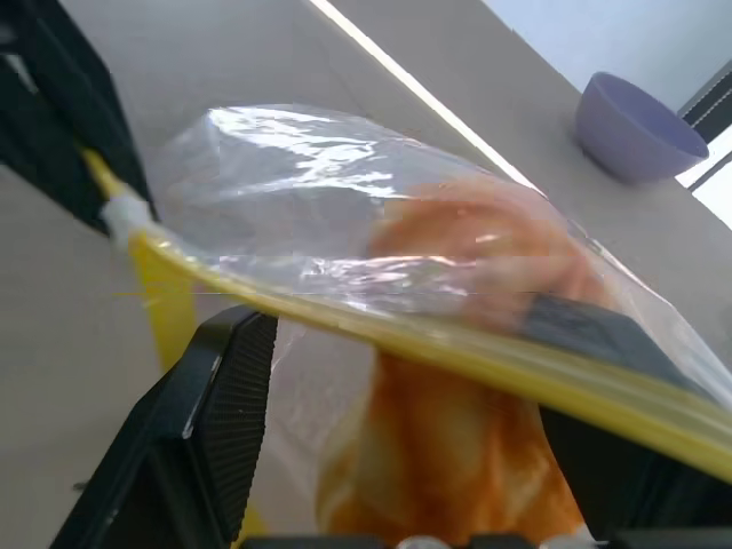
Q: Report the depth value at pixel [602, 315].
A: 7 cm.
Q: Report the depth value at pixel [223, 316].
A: 8 cm.
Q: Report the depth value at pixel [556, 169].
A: 43 cm.
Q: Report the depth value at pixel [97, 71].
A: 11 cm.
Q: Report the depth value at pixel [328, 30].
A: 42 cm.
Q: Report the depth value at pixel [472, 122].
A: 42 cm.
